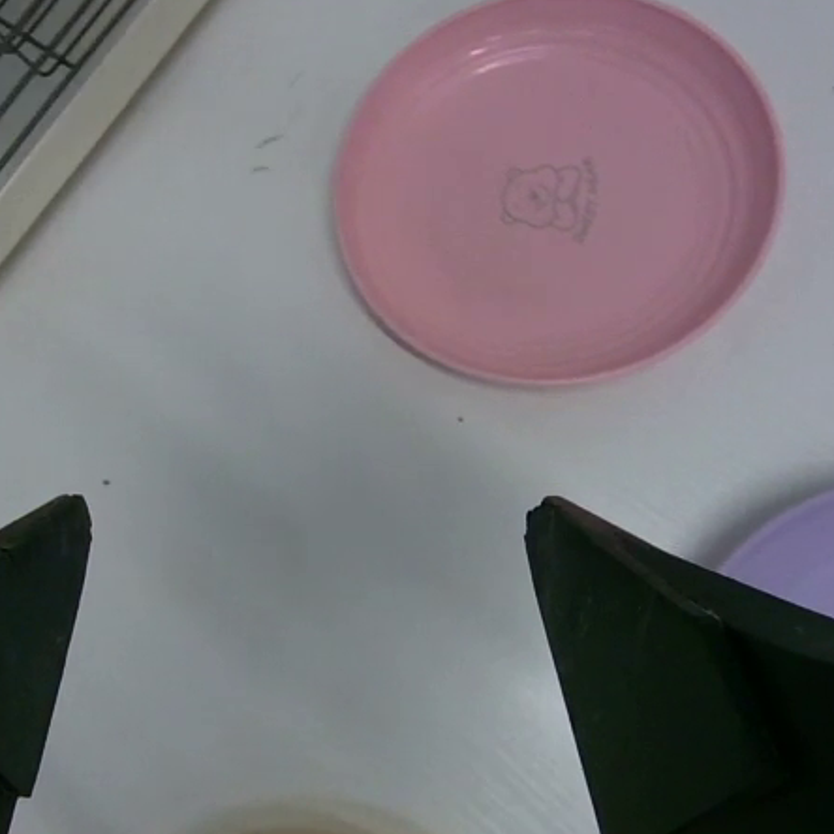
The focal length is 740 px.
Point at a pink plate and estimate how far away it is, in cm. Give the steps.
Location: (558, 171)
Opposite edges: (335, 186), (782, 186)
Size in pixels = 782 - 335 = 447 px
Actual size: about 20.3 cm
Distance from the camera = focal length * actual size / size in pixels = 740 * 20.3 / 447 = 33.6 cm
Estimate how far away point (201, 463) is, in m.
0.377
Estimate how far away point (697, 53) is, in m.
0.344
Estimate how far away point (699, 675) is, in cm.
8.4
